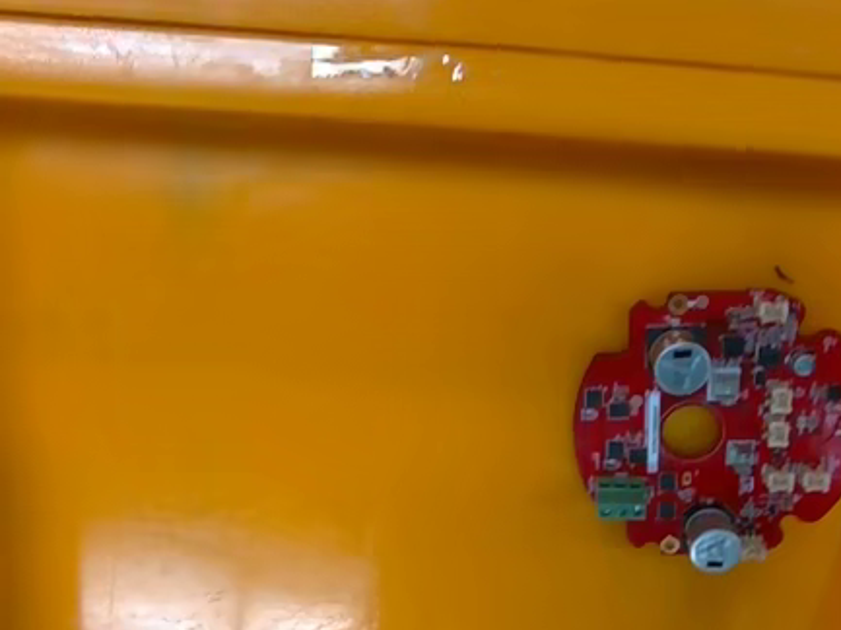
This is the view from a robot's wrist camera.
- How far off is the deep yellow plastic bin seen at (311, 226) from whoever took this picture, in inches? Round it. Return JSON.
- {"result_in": 9}
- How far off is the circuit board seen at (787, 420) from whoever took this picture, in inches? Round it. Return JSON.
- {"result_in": 9}
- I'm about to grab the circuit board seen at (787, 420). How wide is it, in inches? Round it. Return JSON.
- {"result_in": 3}
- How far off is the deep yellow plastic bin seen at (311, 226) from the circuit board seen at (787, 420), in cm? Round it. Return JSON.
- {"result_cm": 16}
